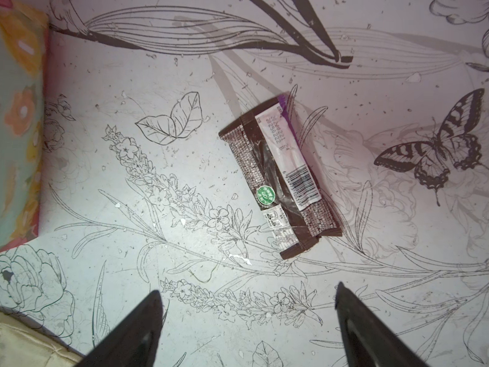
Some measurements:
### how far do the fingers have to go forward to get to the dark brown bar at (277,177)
95 mm forward.

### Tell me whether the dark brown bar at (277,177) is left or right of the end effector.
The dark brown bar at (277,177)? right.

